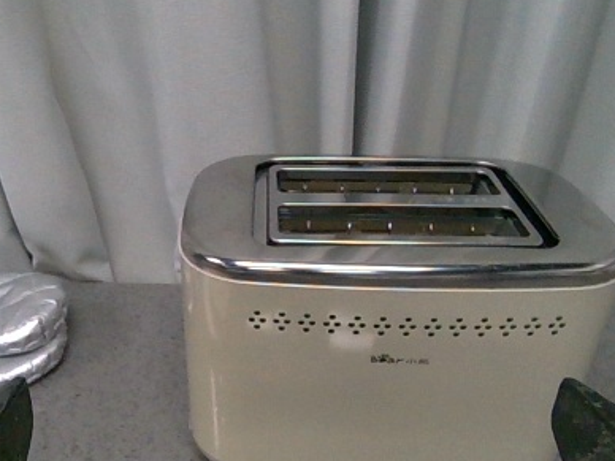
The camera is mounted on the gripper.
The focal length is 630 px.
Q: What left-right shift would put the TCP in line with the toaster?
A: right: 7.6cm
Q: Along the viewing direction, how far away is the toaster?
A: about 32.8cm
